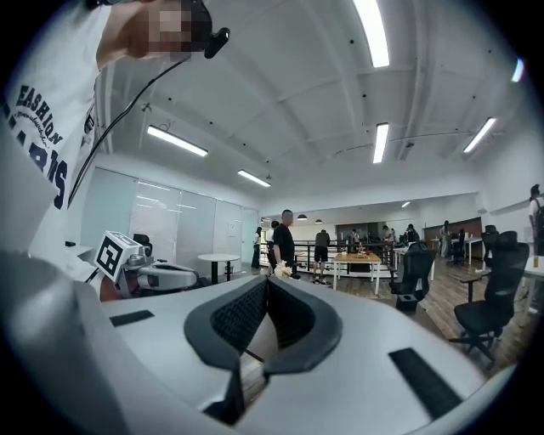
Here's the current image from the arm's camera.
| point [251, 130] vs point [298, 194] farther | point [298, 194] |
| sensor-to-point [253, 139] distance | 3.14 metres |
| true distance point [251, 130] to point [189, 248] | 3.37 metres |
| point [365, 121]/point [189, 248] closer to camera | point [365, 121] |
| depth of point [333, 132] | 2.67 metres |
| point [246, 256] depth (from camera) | 4.57 metres |
